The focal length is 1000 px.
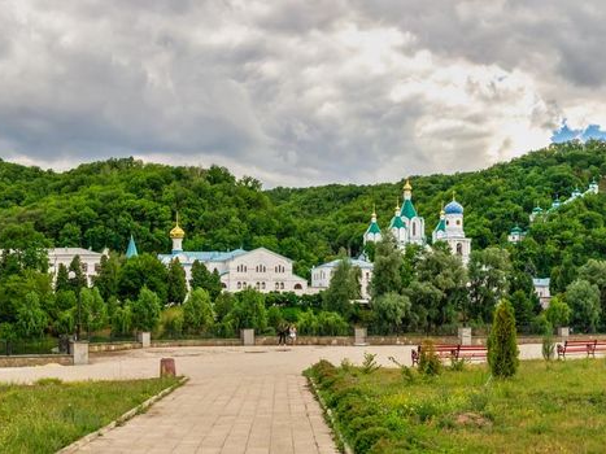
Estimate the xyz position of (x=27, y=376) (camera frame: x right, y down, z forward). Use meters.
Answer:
(-7.07, 3.86, 25.88)

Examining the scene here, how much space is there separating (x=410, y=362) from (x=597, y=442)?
21145mm

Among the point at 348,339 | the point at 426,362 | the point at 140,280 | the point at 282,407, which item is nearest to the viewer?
the point at 282,407

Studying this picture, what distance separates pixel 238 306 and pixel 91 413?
42.2 meters

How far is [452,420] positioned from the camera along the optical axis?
1378 centimetres

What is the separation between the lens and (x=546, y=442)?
39.3ft

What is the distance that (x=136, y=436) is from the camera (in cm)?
1305

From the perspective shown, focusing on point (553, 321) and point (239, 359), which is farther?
point (553, 321)

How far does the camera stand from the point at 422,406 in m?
14.9

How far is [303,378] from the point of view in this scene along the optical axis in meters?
23.9

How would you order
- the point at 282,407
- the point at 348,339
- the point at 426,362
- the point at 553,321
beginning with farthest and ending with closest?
1. the point at 553,321
2. the point at 348,339
3. the point at 426,362
4. the point at 282,407

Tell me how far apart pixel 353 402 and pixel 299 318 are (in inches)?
1781

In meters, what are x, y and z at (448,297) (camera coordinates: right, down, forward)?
(8.73, 4.25, 59.81)

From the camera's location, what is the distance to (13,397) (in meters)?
18.4

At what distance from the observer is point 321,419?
1486 cm

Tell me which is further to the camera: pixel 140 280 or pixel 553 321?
pixel 140 280

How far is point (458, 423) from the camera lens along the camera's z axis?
1365 centimetres

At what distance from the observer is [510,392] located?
57.5 ft

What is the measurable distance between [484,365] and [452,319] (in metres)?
33.2

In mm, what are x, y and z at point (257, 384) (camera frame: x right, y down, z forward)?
(-986, 3441, 21842)

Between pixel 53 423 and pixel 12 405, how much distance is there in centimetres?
395

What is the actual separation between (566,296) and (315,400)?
50.7 metres

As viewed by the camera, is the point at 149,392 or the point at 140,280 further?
the point at 140,280
